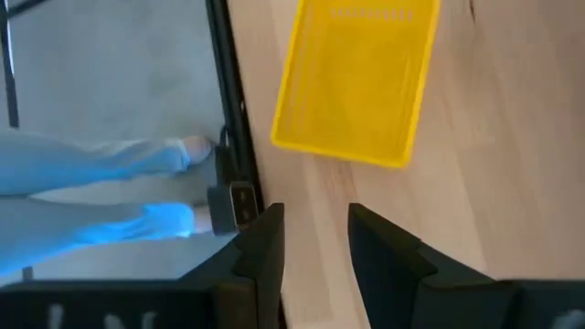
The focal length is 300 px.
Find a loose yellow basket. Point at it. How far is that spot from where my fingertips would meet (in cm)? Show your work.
Where the fingertips would meet: pixel (320, 215), depth ≈ 10.9 cm
Loose yellow basket: pixel (356, 77), depth ≈ 28.7 cm
Forward = object depth - fingertip depth = 28.7 - 10.9 = 17.8 cm
Right of the fingertips ≈ 5.3 cm
Down from the fingertips ≈ -10.3 cm
Distance = √(forward² + right² + down²) = √(17.8² + 5.3² + (-10.3)²) = 21.2 cm
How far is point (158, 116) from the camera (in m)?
1.002
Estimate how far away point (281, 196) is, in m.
0.312
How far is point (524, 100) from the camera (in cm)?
24.6
